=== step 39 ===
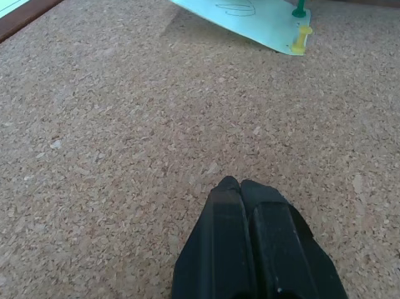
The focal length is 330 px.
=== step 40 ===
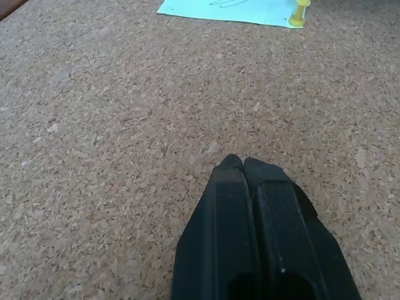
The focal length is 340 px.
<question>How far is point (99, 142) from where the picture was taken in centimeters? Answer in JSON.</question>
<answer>{"answer_cm": 12.2}</answer>
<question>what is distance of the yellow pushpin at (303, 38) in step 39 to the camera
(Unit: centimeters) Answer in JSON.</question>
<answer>{"answer_cm": 17.3}</answer>
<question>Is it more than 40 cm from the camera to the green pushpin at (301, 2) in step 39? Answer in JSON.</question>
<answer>{"answer": false}</answer>
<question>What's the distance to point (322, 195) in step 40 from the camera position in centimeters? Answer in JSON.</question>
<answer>{"answer_cm": 10.1}</answer>
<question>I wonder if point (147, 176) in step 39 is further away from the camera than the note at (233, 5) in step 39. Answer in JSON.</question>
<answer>{"answer": false}</answer>
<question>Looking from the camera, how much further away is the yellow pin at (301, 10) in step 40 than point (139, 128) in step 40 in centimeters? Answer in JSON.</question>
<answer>{"answer_cm": 3.5}</answer>
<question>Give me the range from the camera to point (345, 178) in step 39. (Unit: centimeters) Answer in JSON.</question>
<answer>{"answer_cm": 11.1}</answer>
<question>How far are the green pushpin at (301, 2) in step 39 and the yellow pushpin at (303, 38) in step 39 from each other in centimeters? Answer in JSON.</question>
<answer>{"answer_cm": 3.1}</answer>
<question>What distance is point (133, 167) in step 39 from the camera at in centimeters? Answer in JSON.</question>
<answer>{"answer_cm": 11.9}</answer>
